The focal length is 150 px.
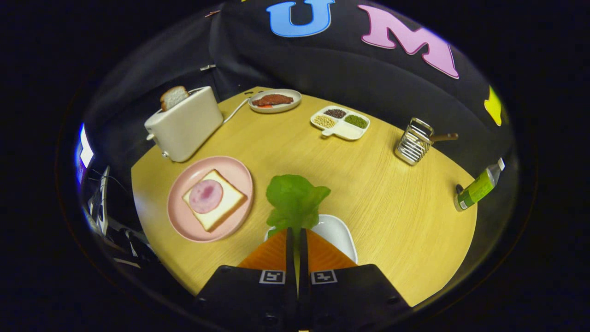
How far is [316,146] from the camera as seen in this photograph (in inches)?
14.43

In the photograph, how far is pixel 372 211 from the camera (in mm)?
247

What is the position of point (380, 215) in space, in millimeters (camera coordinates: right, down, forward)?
(149, 92, 240)

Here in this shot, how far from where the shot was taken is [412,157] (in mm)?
299

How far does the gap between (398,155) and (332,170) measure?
0.190m

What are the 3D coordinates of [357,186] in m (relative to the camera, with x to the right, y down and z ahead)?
(0.117, 0.033, 0.286)

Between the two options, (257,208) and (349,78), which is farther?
(349,78)

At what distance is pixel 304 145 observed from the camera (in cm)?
37.2

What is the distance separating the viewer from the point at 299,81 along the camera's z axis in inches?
22.86

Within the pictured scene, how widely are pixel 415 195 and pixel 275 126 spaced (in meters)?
0.428

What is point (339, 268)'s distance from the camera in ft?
0.248

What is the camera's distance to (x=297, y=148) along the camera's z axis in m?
0.366

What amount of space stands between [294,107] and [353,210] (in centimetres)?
44.5

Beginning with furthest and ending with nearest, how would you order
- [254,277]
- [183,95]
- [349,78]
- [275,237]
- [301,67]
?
[301,67] > [349,78] > [183,95] > [275,237] > [254,277]

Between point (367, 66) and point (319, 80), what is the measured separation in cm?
22.4

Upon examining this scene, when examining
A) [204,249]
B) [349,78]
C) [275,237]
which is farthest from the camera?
[349,78]

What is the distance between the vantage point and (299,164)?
33.1cm

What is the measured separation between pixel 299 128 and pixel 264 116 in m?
0.144

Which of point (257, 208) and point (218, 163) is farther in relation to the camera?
point (218, 163)

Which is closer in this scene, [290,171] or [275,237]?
[275,237]

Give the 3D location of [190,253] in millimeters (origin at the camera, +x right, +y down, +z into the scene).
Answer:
(-216, 184, 195)

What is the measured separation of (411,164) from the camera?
1.009 ft

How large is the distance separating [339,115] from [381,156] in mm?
204
